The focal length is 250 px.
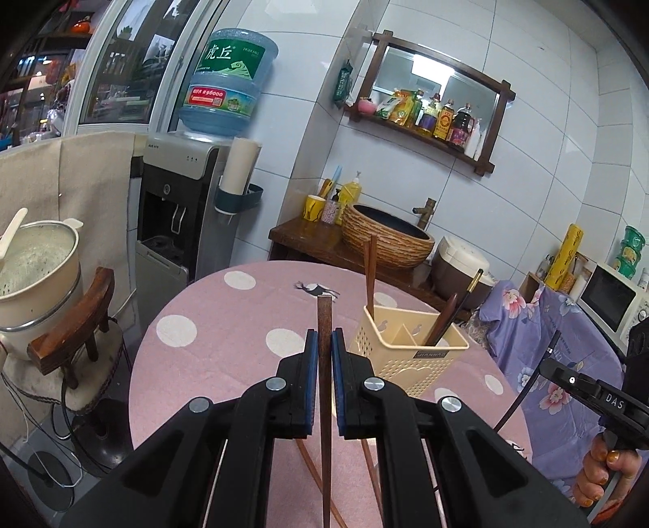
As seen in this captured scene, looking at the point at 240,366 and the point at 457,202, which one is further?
the point at 457,202

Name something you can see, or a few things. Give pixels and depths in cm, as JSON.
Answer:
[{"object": "brown wooden chopstick", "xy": [323, 325], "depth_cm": 11.9}, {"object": "pink dotted tablecloth", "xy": [227, 325], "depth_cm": 38.9}, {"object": "cream utensil basket", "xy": [410, 358], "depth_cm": 24.8}]

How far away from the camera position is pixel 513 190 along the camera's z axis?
95.6cm

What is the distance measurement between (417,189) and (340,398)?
47.33 inches

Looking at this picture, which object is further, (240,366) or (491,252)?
(491,252)

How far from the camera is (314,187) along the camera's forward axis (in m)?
1.15

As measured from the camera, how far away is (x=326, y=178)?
118.9cm

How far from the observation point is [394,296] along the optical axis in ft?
2.28

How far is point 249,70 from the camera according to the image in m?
0.55

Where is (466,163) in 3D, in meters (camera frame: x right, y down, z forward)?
(0.688, -0.533, 0.988)

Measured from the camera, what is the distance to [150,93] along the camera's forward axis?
0.55 metres

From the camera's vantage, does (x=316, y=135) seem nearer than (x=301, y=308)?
No

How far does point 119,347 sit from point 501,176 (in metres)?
1.58

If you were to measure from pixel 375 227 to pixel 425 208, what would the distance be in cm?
39.4

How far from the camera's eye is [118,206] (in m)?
0.62

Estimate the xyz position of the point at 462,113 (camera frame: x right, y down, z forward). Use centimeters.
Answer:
(61.7, -71.0, 82.2)

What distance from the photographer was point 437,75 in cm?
84.8

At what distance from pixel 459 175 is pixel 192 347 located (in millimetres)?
1246
